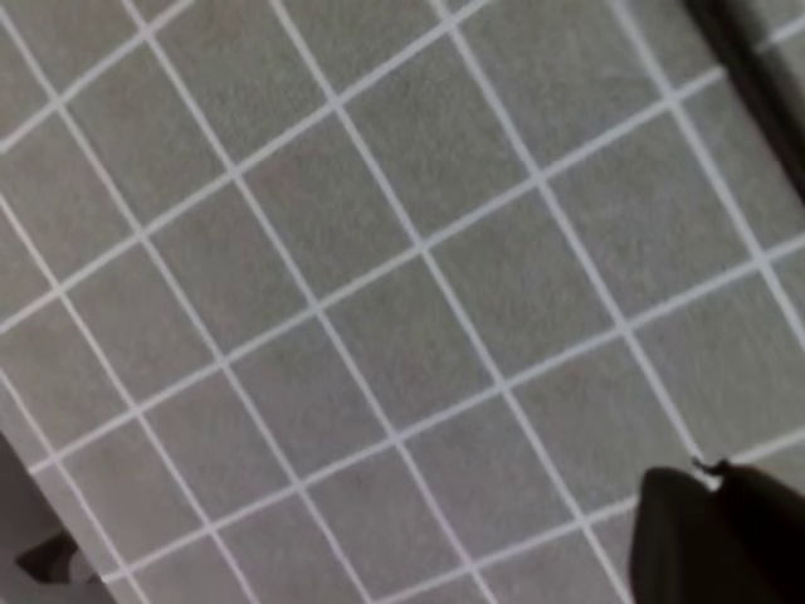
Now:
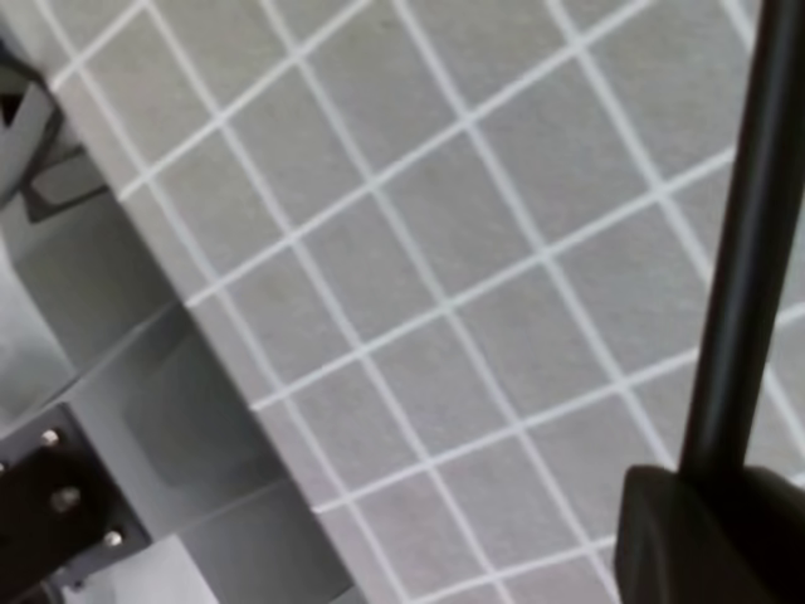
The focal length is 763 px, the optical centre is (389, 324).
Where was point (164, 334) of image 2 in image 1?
out of view
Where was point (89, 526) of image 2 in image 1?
out of view
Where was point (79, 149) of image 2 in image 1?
out of view
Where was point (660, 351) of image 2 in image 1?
[266, 131]
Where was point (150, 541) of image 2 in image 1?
out of view
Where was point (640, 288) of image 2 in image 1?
[238, 60]
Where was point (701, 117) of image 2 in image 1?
out of view
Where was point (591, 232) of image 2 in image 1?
[185, 0]
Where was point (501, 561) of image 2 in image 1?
[145, 394]
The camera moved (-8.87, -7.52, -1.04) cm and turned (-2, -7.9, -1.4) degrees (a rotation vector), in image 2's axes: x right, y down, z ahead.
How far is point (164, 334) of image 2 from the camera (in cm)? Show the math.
In image 1: out of view, so can't triangulate
Depth by eye ≈ 45.3 cm
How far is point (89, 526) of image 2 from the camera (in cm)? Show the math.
In image 1: out of view, so can't triangulate
Depth by eye ≈ 33.8 cm
